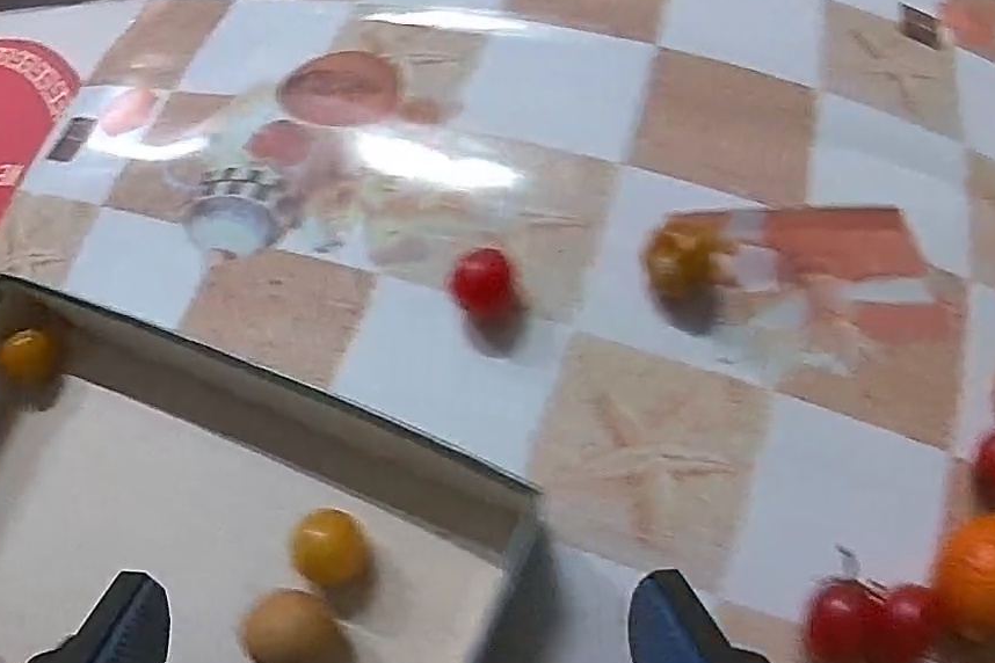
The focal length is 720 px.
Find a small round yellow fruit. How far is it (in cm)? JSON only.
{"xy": [327, 544], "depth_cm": 19.0}
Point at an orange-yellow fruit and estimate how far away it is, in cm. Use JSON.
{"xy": [990, 569], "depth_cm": 13.8}
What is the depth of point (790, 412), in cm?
19.2
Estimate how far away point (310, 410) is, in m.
0.205
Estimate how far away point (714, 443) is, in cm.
19.5
